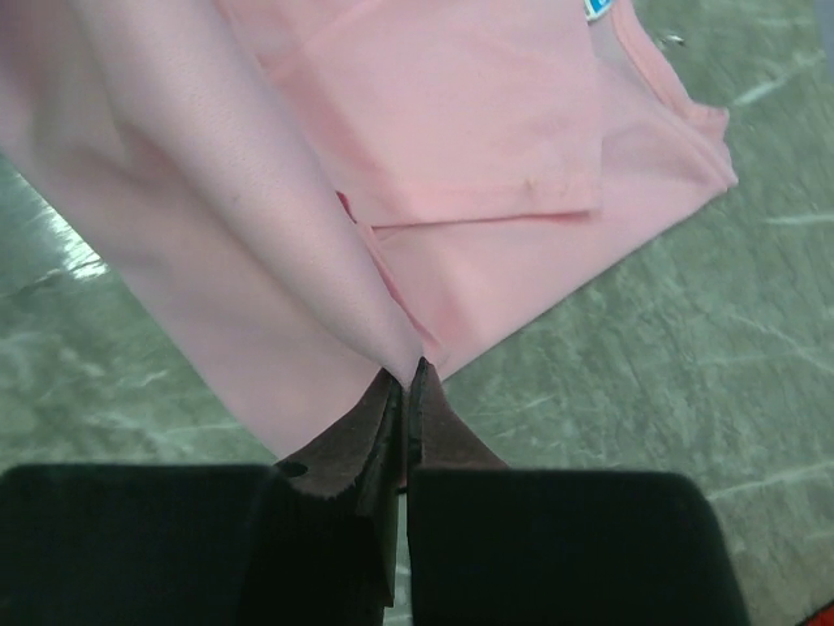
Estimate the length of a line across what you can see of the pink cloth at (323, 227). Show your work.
Actual size ≈ 25.8 cm
Edges: (76, 227), (666, 227)
Apparent size = 666 - 76 = 590 px
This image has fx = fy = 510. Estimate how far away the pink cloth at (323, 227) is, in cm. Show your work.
Depth = focal length * actual size / apparent size = 510 * 25.8 / 590 = 22.3 cm
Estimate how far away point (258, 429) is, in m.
0.219
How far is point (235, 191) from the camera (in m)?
0.157
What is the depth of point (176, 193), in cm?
18.5
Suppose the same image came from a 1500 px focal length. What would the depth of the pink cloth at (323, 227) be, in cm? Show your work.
Depth = focal length * actual size / apparent size = 1500 * 25.8 / 590 = 65.6 cm
